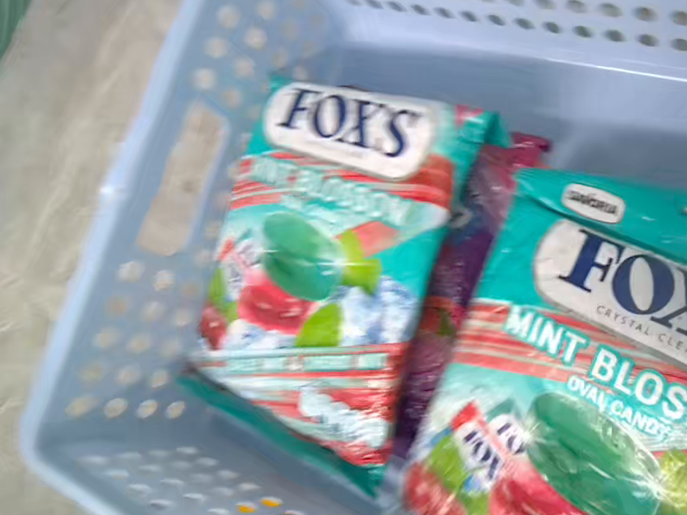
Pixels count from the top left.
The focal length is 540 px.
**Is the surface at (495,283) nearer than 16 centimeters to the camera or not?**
No

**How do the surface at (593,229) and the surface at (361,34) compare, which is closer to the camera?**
The surface at (593,229)

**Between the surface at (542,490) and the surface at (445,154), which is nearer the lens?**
The surface at (542,490)

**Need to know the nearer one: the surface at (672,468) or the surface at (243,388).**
The surface at (672,468)

